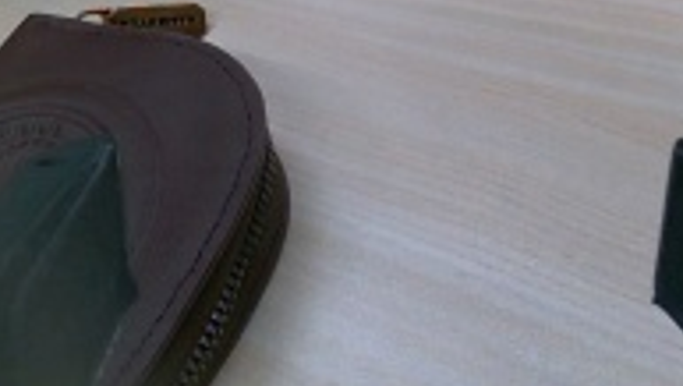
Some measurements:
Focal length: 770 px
- camera-to-brown pouch at x=182, y=139 distance (mm): 153
- range to the spot at pixel x=677, y=108 (mm): 167
- the spot at pixel x=546, y=139 distance from lens (mm): 169
- the spot at pixel x=677, y=12 camera range (mm): 180
- the spot at pixel x=451, y=224 depth estimate (mm): 163
- the spot at pixel x=656, y=132 depth estimate (mm): 165
- distance the spot at pixel x=465, y=157 to the brown pouch at x=182, y=139 (mm): 62
